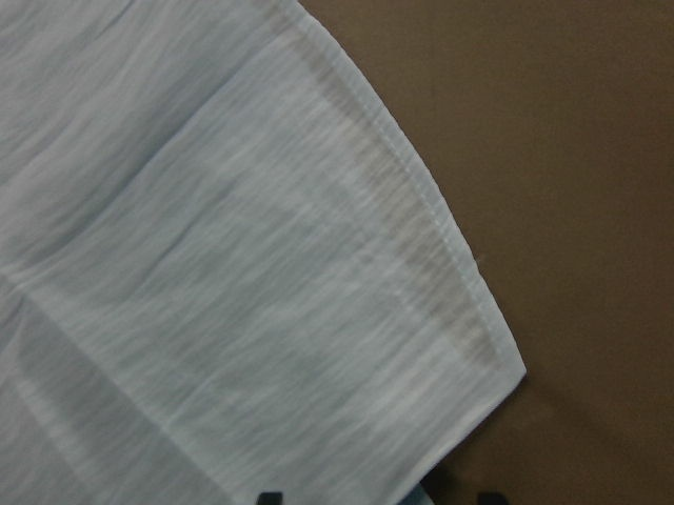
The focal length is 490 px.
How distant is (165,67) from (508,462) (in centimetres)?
19.7

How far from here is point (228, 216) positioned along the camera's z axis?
0.606 ft

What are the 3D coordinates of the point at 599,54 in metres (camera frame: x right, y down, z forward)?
(0.094, -0.071, 0.175)

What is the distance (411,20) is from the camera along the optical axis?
19.0cm

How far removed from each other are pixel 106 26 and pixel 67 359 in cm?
14.0

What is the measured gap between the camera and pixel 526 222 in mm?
167

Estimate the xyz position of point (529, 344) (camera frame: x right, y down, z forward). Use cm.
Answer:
(6.2, 3.1, 15.9)

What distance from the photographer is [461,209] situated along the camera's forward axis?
0.563ft

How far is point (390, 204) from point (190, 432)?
106 millimetres

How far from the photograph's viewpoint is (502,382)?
157 mm

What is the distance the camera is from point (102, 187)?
0.637ft

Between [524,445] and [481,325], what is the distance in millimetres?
39

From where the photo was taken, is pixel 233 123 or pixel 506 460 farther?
pixel 233 123

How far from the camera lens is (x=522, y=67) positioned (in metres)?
0.18

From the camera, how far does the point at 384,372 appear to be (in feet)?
0.53

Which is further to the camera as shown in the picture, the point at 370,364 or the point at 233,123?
the point at 233,123

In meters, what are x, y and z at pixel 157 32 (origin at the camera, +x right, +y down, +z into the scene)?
(-0.077, -0.093, 0.207)

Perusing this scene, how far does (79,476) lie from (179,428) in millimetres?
40

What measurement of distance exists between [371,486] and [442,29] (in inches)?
6.54

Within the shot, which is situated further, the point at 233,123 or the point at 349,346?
the point at 233,123

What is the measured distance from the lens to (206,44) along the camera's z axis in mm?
202
